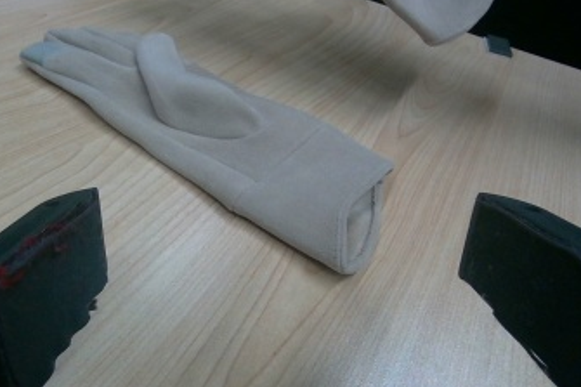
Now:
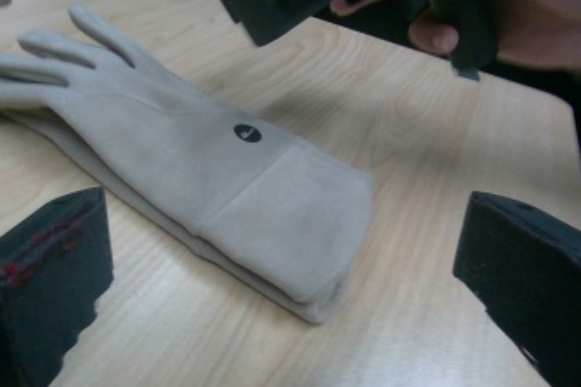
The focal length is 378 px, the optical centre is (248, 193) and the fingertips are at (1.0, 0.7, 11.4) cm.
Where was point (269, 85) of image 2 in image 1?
[299, 56]
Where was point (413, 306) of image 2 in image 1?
[439, 267]
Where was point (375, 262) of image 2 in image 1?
[402, 226]
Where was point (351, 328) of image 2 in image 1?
[378, 284]
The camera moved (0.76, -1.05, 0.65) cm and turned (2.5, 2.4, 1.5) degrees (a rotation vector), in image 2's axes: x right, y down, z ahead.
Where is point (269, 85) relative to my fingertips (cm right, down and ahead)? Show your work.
Match in image 1: (299, 56)
Lens distortion: small
Without the rotation = (299, 56) rotated by (-2.5, -2.4, -1.5) degrees = (279, 74)
Disparity in y = 74 − 85 = -11 px
Pixels from centre = 74 − 193 = -119 px
Depth = (focal length × move down − pixels from centre × move ahead) / disparity = (378 × (-1.05) − (-119) × 0.65) / (-11) = (-396.9 − (-77.35)) / (-11) = -319.55 / (-11) = 29.1 cm
Right of the camera = (x − centre x) × depth / focal length = (269 − 248) × 29.1 / 378 = 1.6 cm
Down from the camera = (y − centre y) × depth / focal length = (85 − 193) × 29.1 / 378 = -8.3 cm
Offset = (right, down, depth) − fingertips = (1.6, -8.3, 29.1) − (1.0, 0.7, 11.4) = (0.6, -9.0, 17.7) cm
Between the fingers? no
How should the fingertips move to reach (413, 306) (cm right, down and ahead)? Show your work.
Match in image 1: (439, 267)
Lens distortion: small
Without the rotation = (439, 267) rotated by (-2.5, -2.4, -1.5) degrees = (423, 278)
Disparity in y = 278 − 306 = -28 px
Pixels from centre = 278 − 193 = 85 px
Depth = (focal length × move down − pixels from centre × move ahead) / disparity = (378 × (-1.05) − 85 × 0.65) / (-28) = (-396.9 − 55.25) / (-28) = -452.15 / (-28) = 16.1 cm
Right of the camera = (x − centre x) × depth / focal length = (413 − 248) × 16.1 / 378 = 7.0 cm
Down from the camera = (y − centre y) × depth / focal length = (306 − 193) × 16.1 / 378 = 4.8 cm
Offset = (right, down, depth) − fingertips = (7.0, 4.8, 16.1) − (1.0, 0.7, 11.4) = (6.0, 4.1, 4.7) cm
Between the fingers? no
